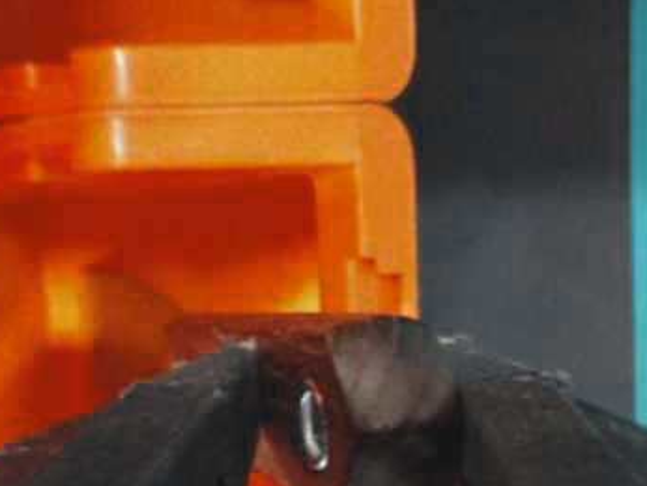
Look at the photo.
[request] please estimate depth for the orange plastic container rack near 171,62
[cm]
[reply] Roughly 20cm from the viewpoint.
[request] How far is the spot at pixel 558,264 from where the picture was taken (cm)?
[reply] 37cm.
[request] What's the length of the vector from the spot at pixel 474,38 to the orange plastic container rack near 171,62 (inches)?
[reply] Best guess: 8in.
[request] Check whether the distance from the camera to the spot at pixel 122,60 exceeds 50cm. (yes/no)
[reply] no
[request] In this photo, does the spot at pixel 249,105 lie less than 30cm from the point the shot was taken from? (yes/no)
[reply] yes
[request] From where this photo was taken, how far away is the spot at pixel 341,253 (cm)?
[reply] About 22cm from the camera.
